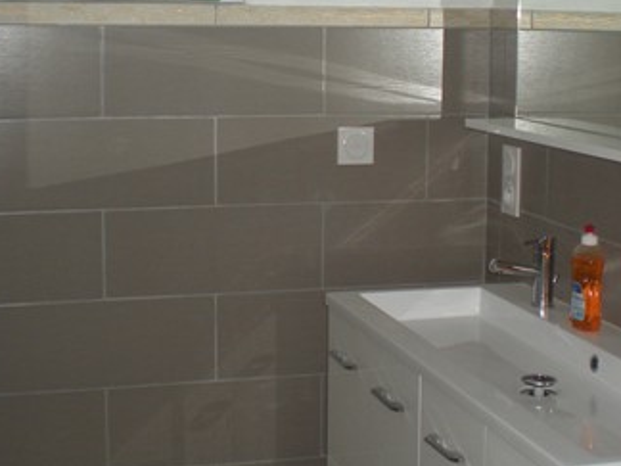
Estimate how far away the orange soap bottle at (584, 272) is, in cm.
262.9
